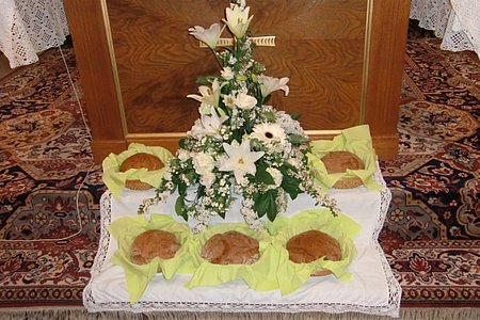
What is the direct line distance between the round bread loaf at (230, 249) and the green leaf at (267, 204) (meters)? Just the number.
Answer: 0.20
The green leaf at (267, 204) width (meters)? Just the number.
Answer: 0.07
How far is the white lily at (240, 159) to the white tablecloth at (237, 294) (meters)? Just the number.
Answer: 0.45
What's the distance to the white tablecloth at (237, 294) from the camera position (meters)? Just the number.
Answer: 2.83
